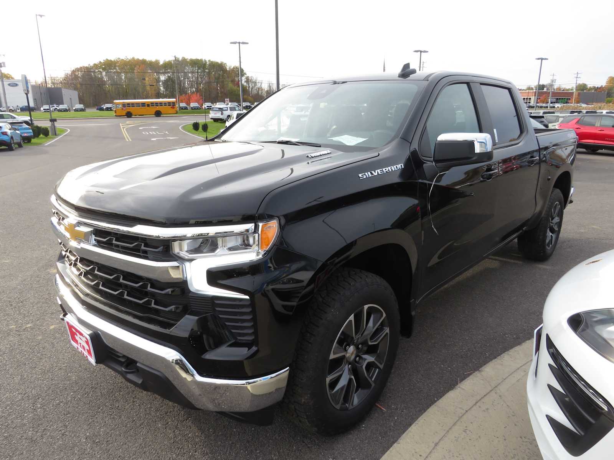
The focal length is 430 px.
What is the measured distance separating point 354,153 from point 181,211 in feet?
3.69

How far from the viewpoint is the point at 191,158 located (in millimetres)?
2590

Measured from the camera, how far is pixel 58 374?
2.87 metres

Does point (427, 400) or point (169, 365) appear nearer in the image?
point (169, 365)

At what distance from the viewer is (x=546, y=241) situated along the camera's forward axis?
4750 mm

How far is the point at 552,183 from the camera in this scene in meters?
4.48

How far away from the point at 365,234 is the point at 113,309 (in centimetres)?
125

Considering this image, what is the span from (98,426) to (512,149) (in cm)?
356

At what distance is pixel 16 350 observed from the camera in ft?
10.4

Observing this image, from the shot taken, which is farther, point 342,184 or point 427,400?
point 427,400

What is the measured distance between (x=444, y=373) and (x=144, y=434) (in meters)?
1.86

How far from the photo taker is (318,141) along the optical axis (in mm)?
2885

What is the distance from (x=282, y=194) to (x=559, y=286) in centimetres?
138

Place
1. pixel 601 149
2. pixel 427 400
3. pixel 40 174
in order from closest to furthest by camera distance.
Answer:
pixel 427 400 < pixel 40 174 < pixel 601 149

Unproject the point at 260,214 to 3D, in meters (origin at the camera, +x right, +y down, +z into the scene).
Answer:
(-0.19, -0.06, 1.75)

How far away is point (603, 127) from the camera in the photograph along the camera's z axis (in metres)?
17.0

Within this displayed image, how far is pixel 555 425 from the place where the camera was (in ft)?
5.40

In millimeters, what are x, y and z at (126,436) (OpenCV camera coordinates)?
(-963, 1105, 2311)

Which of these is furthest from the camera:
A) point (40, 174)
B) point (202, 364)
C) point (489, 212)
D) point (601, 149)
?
point (601, 149)

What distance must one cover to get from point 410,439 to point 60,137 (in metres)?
34.0

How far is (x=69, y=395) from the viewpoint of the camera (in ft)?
8.73

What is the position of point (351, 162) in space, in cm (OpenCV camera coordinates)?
(23, -35, 225)

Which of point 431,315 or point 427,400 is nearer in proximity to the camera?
point 427,400
